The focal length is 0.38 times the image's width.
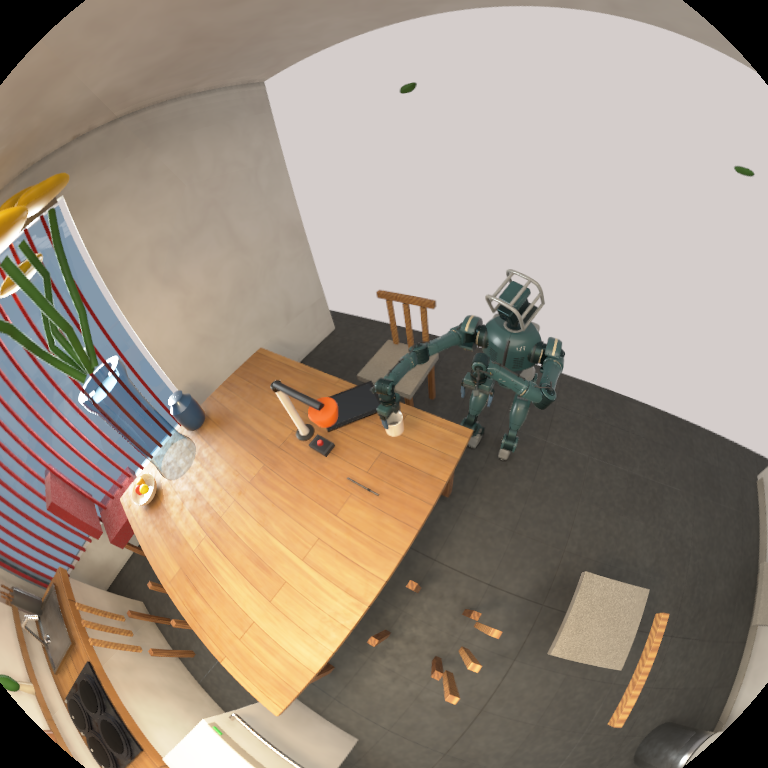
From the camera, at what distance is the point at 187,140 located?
4.209ft

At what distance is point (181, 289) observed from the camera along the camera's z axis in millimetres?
1809

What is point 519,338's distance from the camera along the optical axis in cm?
122.9

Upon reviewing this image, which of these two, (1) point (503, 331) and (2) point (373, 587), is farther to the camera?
(1) point (503, 331)

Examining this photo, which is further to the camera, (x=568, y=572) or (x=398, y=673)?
(x=568, y=572)

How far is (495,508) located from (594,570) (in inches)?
35.05

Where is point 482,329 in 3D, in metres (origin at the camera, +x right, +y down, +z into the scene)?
(0.478, -0.265, 1.353)

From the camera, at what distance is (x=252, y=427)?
5.454 feet

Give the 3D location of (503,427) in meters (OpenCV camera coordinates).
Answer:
(0.979, 0.356, 2.249)

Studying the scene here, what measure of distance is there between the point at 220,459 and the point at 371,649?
1507mm

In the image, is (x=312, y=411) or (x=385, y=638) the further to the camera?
(x=385, y=638)

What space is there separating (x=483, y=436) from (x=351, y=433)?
1.203 m

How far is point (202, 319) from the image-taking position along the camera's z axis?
2061 mm

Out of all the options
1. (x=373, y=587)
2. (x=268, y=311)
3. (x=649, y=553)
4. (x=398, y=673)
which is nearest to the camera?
(x=373, y=587)

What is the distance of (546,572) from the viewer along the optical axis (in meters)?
1.423

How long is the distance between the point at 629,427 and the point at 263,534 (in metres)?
2.893

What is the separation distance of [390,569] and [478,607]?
0.908 metres

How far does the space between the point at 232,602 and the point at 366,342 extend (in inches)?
109.68

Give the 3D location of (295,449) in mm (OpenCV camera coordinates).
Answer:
(-479, 354, 1511)

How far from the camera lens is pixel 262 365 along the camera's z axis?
6.767 feet

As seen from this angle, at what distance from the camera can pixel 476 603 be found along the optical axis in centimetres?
139.9

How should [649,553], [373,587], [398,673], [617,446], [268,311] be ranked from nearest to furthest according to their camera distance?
[373,587]
[398,673]
[649,553]
[617,446]
[268,311]

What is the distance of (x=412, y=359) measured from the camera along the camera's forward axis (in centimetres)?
125.8
